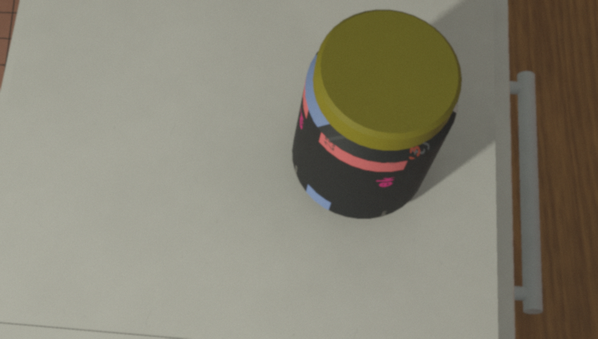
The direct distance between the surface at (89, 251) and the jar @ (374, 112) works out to 16 centimeters.
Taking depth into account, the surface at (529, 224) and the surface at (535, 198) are 2 centimeters apart.
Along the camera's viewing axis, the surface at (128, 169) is 50 centimeters out.
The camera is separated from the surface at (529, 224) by 58 centimeters.
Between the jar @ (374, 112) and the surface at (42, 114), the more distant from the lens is the surface at (42, 114).
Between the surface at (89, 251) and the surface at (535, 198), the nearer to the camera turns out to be the surface at (89, 251).
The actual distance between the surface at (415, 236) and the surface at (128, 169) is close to 15 centimeters.
